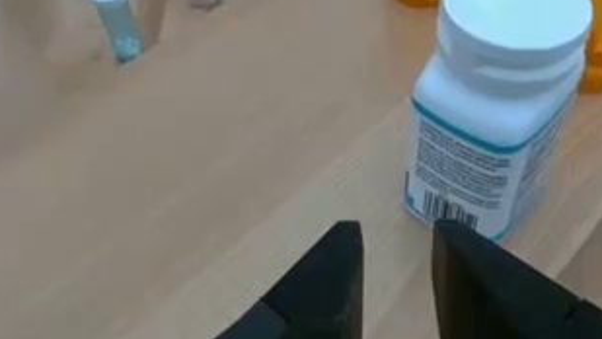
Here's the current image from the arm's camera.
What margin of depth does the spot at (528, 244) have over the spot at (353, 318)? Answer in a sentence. The spot at (528, 244) is 0.129 meters farther back.
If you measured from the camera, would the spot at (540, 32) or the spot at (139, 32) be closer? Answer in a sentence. The spot at (540, 32) is the nearer one.
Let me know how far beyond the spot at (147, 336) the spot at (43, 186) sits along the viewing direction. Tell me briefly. 0.041 meters more distance.
